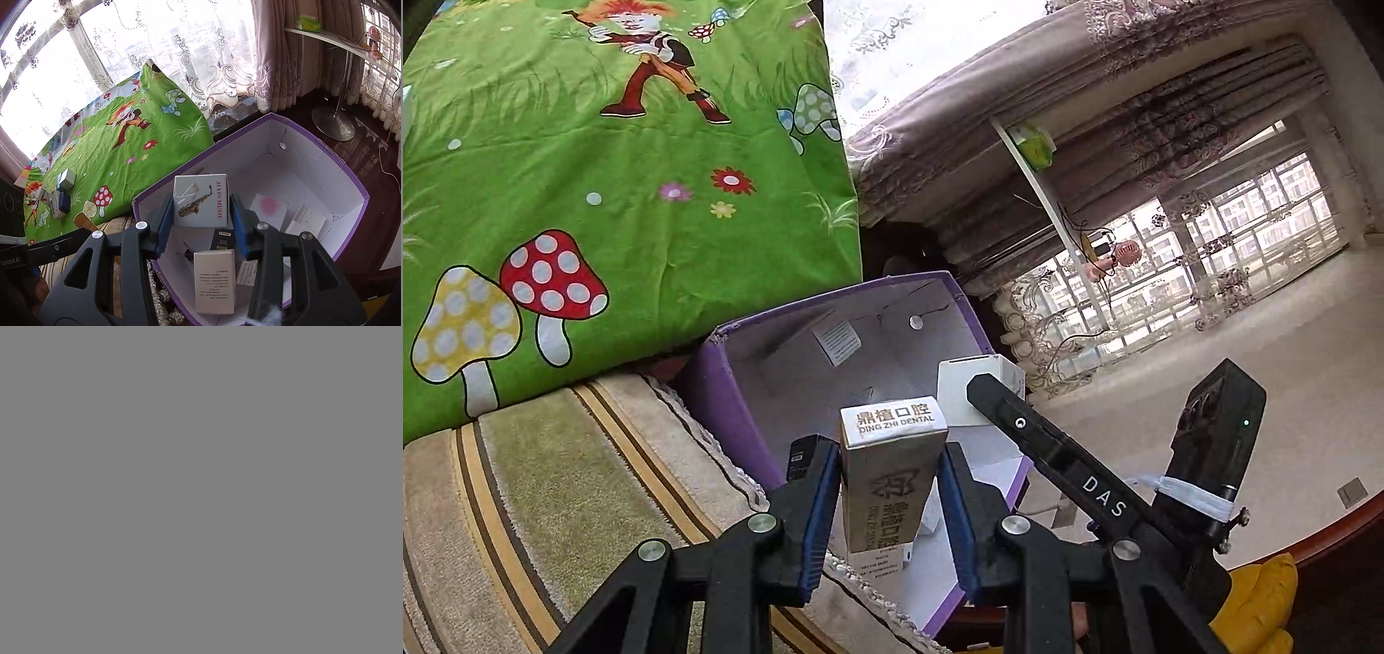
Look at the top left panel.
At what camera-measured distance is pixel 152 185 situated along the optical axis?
23.3 centimetres

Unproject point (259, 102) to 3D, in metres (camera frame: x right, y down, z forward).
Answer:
(0.410, -0.392, 1.030)

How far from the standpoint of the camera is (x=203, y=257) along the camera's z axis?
0.549 ft

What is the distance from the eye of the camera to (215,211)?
10.1cm

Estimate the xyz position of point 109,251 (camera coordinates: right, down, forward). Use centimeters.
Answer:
(-5.0, 5.2, 6.0)

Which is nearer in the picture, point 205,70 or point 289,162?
point 289,162

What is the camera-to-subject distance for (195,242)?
26.0cm

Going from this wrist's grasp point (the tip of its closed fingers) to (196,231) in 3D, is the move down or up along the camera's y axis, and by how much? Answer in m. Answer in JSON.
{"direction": "down", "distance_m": 0.111}

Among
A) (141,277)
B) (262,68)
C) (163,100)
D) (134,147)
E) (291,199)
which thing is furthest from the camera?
(262,68)

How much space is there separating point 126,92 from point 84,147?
30.0 cm

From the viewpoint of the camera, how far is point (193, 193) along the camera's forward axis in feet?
0.360

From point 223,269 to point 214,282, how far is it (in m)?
0.022

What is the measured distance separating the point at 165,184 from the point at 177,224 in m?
0.144

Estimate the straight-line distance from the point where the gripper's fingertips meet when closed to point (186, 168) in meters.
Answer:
0.120

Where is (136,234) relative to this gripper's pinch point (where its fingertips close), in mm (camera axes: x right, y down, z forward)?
(-36, 5, -61)

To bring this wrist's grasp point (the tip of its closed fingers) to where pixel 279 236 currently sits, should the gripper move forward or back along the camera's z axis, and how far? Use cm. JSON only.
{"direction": "back", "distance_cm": 6.4}

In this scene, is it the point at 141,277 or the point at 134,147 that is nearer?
the point at 141,277

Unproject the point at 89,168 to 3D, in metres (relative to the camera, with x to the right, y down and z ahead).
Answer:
(-0.305, 0.034, 0.332)

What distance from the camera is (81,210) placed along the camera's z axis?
251 millimetres

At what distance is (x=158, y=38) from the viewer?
558 mm

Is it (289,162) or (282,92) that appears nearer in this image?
(289,162)

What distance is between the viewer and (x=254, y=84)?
1.013 metres

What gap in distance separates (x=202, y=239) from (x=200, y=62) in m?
0.851

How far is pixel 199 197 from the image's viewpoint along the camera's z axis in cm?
10.7

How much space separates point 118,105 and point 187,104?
0.377 metres

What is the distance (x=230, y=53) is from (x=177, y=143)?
2.494 ft

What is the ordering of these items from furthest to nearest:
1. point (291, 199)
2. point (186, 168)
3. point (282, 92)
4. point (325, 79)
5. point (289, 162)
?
point (325, 79)
point (282, 92)
point (289, 162)
point (291, 199)
point (186, 168)
